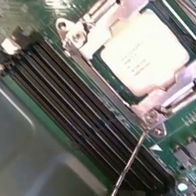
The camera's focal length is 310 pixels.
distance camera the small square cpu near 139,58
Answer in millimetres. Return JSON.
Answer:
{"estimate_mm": 186}
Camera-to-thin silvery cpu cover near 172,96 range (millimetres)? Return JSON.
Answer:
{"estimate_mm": 191}
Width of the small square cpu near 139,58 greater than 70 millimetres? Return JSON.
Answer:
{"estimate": false}
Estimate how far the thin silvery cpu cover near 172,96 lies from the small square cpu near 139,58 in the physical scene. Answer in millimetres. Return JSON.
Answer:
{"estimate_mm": 31}
